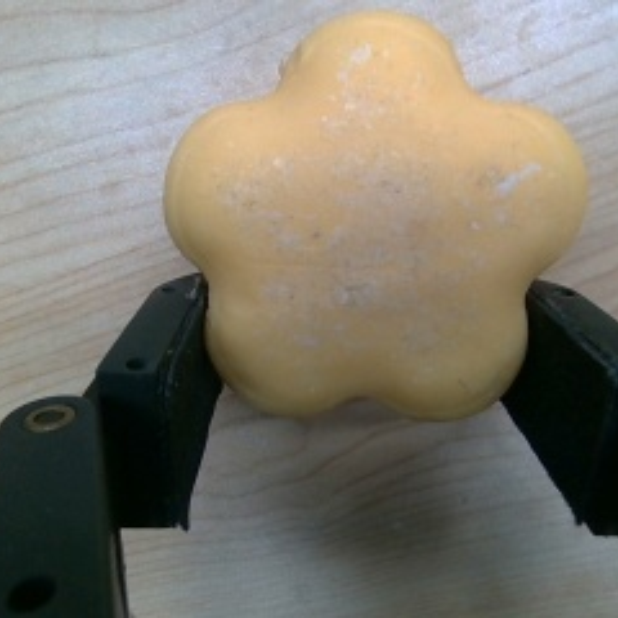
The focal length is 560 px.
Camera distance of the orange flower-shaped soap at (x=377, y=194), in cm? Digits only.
7.5

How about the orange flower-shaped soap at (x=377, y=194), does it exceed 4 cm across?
yes

